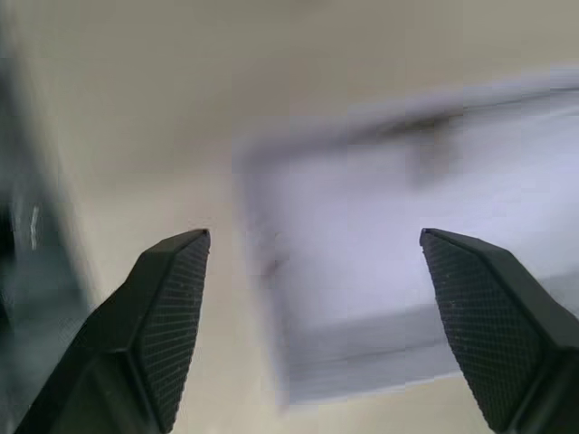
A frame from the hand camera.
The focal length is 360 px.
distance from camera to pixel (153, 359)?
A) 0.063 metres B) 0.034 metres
A) 0.063 metres
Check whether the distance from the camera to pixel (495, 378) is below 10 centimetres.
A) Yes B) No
A) Yes
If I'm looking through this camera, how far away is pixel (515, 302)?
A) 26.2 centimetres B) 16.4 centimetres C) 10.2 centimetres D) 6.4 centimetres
D) 6.4 centimetres
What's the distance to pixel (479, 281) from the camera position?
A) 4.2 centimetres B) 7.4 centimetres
B) 7.4 centimetres
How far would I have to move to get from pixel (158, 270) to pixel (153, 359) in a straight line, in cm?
1.7 centimetres.
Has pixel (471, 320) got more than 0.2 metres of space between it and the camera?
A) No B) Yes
A) No
